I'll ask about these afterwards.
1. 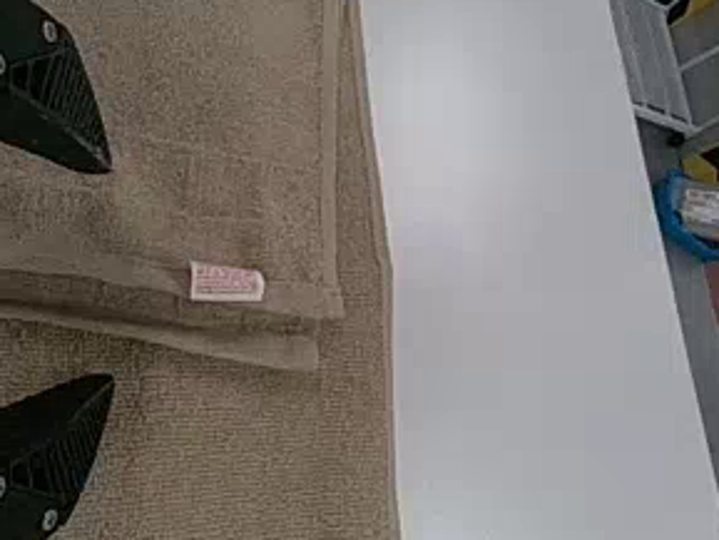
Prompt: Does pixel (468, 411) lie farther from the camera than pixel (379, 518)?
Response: yep

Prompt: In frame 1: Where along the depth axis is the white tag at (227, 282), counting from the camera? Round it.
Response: 21 centimeters

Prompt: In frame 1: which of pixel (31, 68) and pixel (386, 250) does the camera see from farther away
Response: pixel (386, 250)

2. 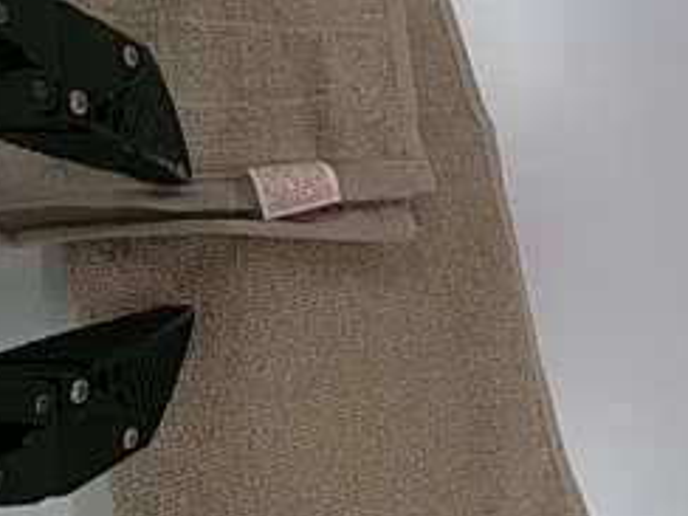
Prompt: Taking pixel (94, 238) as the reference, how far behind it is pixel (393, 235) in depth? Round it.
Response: 3 centimeters

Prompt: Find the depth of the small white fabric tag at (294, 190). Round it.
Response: 22 centimeters

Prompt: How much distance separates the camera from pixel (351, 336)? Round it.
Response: 23 centimeters

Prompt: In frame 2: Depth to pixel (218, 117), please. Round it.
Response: 22 centimeters

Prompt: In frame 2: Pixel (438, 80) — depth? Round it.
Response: 26 centimeters

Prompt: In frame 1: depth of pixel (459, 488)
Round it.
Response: 26 centimeters

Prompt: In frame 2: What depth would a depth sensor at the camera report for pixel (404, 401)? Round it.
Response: 23 centimeters

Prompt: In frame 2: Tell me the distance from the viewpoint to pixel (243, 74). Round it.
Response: 23 centimeters

